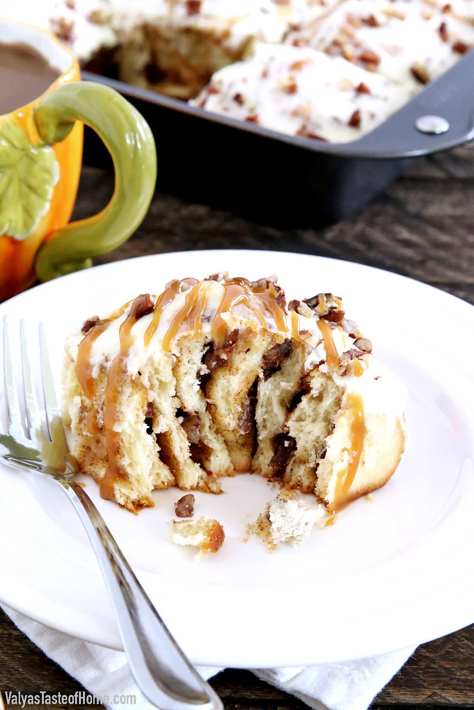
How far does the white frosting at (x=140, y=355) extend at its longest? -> Around 10.0 cm.
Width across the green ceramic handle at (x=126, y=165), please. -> Around 4.0 cm.
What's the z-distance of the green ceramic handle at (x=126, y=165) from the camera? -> Around 38.1 cm.
